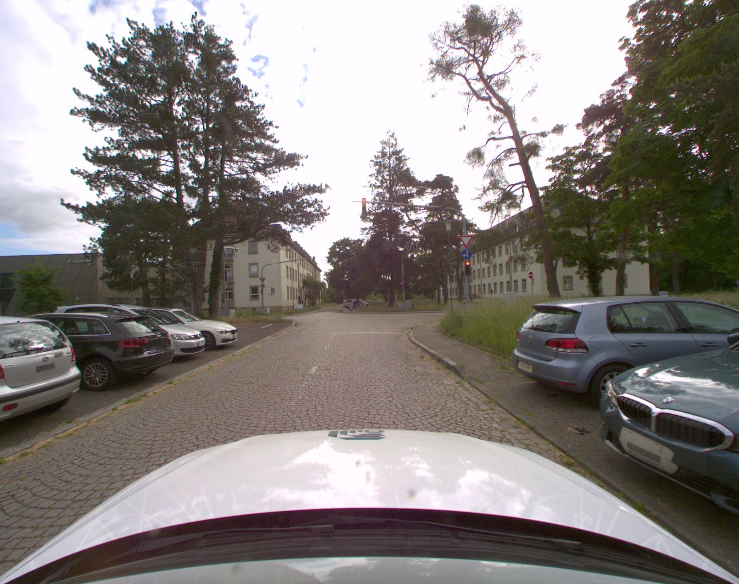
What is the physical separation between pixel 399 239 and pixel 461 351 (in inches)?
1467

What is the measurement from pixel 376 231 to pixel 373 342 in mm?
36425

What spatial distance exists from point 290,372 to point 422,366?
302 centimetres

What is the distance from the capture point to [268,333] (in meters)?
17.7

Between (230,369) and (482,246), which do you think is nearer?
(230,369)

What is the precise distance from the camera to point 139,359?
6.42 m

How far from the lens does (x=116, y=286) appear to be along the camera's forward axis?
42032 mm

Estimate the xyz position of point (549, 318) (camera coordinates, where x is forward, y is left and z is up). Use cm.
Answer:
(596, -300, -44)

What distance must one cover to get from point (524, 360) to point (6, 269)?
73.8 m

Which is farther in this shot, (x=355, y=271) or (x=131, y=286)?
(x=355, y=271)

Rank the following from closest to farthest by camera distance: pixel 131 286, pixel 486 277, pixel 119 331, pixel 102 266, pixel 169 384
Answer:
pixel 119 331 < pixel 169 384 < pixel 131 286 < pixel 102 266 < pixel 486 277

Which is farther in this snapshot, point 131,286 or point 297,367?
point 131,286

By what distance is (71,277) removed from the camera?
166ft

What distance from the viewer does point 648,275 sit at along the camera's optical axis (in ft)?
181

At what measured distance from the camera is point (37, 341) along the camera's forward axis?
493 cm

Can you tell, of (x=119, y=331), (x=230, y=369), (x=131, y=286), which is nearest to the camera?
(x=119, y=331)

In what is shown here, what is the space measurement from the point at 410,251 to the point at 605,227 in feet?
61.7

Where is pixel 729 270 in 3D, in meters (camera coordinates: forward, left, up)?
(20.03, -19.70, 1.13)

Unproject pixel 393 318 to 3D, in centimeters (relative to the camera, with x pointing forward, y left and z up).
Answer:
(2853, -190, -213)

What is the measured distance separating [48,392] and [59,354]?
1.71ft

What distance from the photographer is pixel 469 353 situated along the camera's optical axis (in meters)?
8.84

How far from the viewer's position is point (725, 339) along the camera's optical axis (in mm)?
3822

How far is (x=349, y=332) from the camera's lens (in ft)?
53.3
